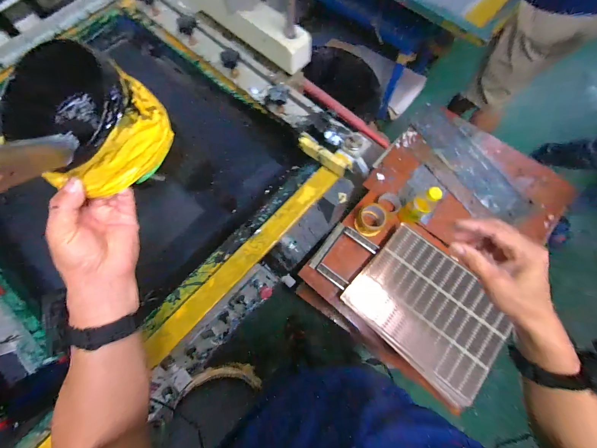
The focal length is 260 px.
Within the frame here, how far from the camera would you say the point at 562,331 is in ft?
0.959

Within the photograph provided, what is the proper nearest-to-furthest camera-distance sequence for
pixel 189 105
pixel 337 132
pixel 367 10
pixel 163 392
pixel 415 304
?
pixel 337 132 < pixel 163 392 < pixel 189 105 < pixel 415 304 < pixel 367 10

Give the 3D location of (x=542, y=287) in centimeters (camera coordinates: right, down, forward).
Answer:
(26.2, 6.8, 28.0)

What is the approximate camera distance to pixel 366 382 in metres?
0.974

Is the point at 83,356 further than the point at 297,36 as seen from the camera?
No

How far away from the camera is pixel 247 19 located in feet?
1.878

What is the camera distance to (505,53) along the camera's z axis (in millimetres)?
1065

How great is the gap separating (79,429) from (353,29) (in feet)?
5.792

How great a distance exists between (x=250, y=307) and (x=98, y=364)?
1.550 feet

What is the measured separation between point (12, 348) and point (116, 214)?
1.114ft

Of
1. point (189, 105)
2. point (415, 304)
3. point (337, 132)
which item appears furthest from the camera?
point (415, 304)

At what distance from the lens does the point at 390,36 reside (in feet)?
4.302

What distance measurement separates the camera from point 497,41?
42.96 inches

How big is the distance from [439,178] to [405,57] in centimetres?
80.2

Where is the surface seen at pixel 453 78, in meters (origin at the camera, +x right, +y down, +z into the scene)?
(0.846, -0.792, 1.416)

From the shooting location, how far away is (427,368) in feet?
2.620

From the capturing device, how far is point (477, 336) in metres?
0.799

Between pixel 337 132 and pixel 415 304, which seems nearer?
pixel 337 132

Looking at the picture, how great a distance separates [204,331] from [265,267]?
228mm

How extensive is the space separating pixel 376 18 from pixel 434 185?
2.958 feet

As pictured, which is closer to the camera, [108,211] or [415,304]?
[108,211]

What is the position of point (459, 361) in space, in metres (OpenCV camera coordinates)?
(0.493, 0.422, 0.798)

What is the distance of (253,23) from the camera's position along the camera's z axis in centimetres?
56.9
